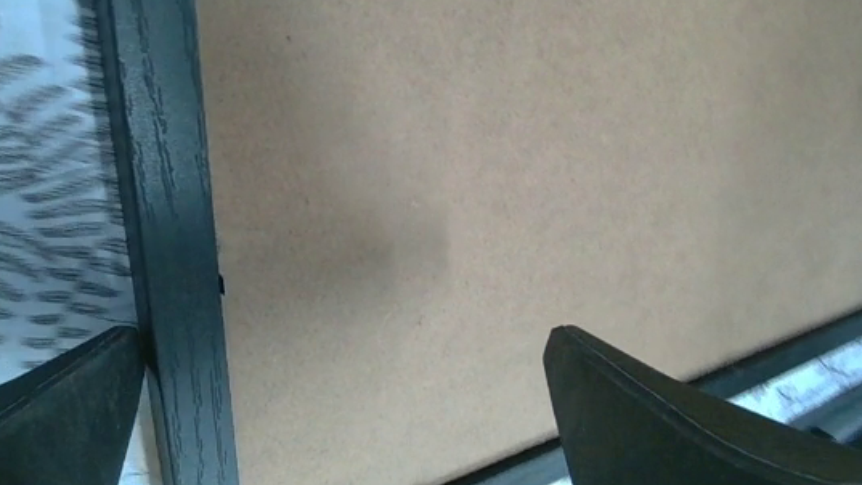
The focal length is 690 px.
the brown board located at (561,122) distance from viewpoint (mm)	191
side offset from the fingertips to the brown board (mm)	58 right
